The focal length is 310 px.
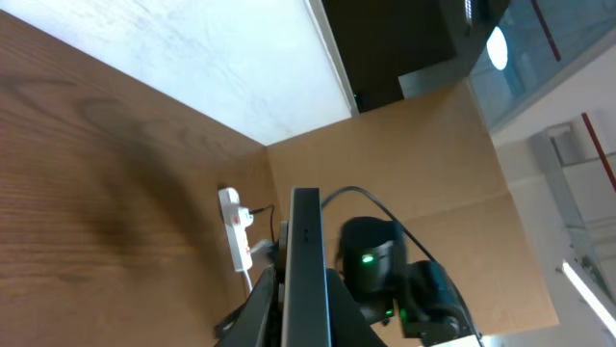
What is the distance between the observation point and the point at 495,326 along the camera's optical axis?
37.00 inches

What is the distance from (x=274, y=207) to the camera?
1166mm

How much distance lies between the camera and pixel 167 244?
564 mm

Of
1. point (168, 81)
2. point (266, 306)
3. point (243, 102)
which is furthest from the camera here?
point (243, 102)

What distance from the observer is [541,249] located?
9.879 ft

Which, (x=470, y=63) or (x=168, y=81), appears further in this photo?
(x=470, y=63)

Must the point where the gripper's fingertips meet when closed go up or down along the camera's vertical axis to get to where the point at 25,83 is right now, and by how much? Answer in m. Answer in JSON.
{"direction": "up", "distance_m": 0.150}

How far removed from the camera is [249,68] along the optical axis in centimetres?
68.4

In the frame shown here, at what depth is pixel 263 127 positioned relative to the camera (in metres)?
1.054

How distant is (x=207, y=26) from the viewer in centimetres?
52.7

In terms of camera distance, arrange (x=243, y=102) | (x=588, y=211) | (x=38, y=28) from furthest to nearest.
(x=588, y=211) → (x=243, y=102) → (x=38, y=28)

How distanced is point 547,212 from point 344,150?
2.915 m

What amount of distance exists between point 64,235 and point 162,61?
348 millimetres

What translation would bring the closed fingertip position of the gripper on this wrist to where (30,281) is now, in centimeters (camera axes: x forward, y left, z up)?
(24.6, 30.8, -8.5)

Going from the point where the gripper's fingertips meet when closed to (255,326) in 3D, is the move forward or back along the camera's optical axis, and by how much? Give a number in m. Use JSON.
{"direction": "back", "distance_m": 0.033}

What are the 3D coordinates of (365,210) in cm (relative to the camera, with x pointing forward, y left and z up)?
(110.3, -19.3, -12.9)

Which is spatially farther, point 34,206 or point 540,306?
point 540,306

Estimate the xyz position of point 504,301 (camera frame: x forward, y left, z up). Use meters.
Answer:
(0.945, -0.593, -0.388)

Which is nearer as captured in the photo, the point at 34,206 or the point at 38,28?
the point at 34,206

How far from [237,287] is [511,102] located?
3116 mm

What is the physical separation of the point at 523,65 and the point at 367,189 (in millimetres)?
2605

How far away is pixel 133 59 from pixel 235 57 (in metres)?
0.184

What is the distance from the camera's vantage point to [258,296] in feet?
0.246

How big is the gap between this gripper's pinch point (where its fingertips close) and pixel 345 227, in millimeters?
252

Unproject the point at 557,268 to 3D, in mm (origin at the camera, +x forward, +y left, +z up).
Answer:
(2950, -2358, -899)

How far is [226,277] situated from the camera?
71.8 centimetres

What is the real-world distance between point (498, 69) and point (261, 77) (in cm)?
306.6
